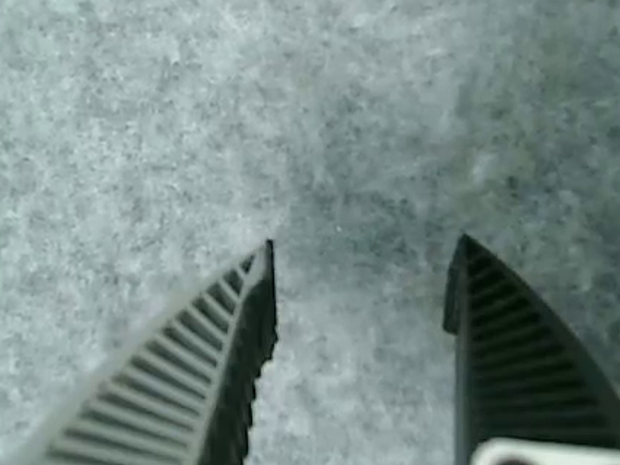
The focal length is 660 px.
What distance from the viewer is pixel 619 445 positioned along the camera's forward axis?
0.255 ft

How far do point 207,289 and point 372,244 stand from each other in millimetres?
31

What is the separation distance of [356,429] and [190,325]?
1.58 inches

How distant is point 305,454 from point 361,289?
33mm

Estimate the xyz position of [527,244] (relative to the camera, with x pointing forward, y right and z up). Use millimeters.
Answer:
(112, 37, -2)

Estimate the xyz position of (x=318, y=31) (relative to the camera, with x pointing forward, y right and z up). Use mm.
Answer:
(117, 2, 36)

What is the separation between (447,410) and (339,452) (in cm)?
2.2

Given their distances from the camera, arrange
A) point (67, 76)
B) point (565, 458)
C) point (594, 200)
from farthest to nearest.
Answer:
1. point (67, 76)
2. point (594, 200)
3. point (565, 458)

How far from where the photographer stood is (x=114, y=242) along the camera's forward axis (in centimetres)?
13.3

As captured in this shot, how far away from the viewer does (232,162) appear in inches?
4.89

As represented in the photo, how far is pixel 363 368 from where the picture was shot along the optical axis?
122mm

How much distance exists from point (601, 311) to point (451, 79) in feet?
0.152

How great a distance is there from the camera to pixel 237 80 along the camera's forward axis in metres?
0.122

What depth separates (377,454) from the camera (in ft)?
0.405

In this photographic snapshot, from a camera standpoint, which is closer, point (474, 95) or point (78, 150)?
point (474, 95)

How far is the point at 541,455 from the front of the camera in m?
0.073

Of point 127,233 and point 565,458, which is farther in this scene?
point 127,233

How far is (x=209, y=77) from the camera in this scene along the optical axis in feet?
0.405

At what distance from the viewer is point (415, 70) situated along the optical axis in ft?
0.372

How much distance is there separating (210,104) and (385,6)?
0.037 metres

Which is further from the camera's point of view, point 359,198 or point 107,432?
point 359,198

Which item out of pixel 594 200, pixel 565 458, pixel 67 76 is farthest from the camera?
pixel 67 76

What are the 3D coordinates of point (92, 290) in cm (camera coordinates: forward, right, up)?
(13.5, -4.3, -1.1)
